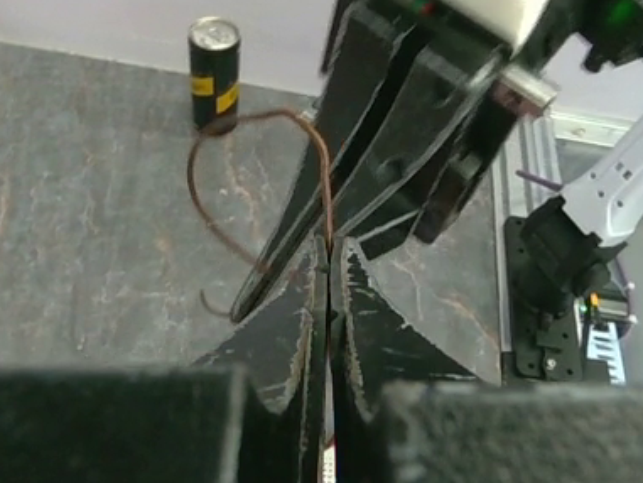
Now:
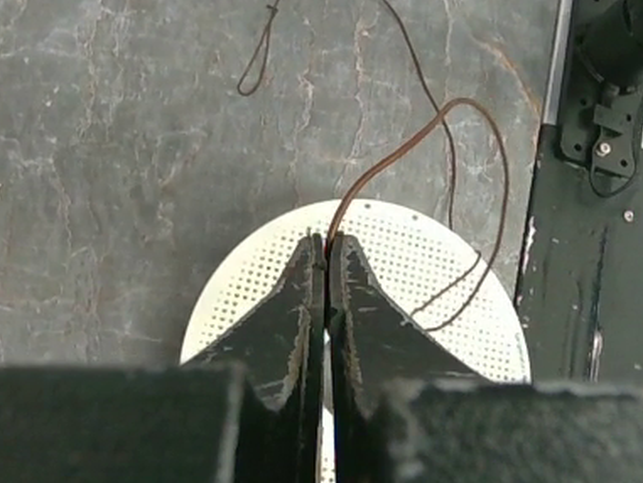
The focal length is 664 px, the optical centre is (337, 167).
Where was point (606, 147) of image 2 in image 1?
[552, 362]
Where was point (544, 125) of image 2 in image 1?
[503, 353]
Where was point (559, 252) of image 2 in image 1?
hidden
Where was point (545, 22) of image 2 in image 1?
[488, 274]
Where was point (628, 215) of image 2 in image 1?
hidden
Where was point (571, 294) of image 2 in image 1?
out of view
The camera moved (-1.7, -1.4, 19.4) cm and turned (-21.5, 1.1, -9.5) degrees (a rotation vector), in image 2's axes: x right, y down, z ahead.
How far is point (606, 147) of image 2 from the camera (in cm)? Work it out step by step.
Same point in image 1: (552, 362)
Lens distortion: small
Corrected for the turn = (552, 362) rotated by (21.5, -1.1, 9.5) degrees = (515, 138)
Parallax in x = 515 − 606 = -91 px
Pixels from centre = 515 − 337 = 178 px
Depth = (focal length × move right − pixels from centre × move ahead) / parallax = (664 × (-1.7) − 178 × 19.4) / (-91) = (-1128.8 − 3453.2) / (-91) = -4582 / (-91) = 50.4 cm
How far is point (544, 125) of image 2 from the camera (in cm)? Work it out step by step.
Same point in image 1: (503, 353)
Lens distortion: small
Corrected for the turn = (503, 353) rotated by (21.5, -1.1, 9.5) degrees = (472, 122)
Parallax in x = 472 − 544 = -72 px
Pixels from centre = 472 − 337 = 135 px
Depth = (focal length × move right − pixels from centre × move ahead) / parallax = (664 × (-1.7) − 135 × 19.4) / (-72) = (-1128.8 − 2619) / (-72) = -3747.8 / (-72) = 52.1 cm
